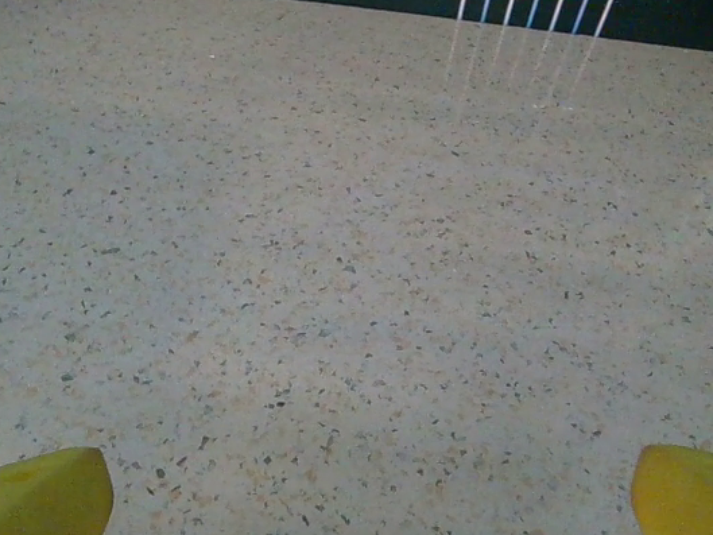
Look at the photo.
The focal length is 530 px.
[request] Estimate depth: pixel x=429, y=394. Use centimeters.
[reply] It's roughly 18.9 centimeters from the lens.
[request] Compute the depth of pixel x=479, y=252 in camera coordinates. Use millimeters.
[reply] Roughly 240 millimeters.
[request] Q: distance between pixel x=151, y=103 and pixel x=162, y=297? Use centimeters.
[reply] I get 14.4 centimeters.
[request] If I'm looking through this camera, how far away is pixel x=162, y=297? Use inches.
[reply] Roughly 8.2 inches from the viewpoint.
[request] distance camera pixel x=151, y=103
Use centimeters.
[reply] Pixel x=151, y=103 sits about 30.0 centimeters away.
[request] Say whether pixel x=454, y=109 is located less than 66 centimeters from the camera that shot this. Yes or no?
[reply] Yes
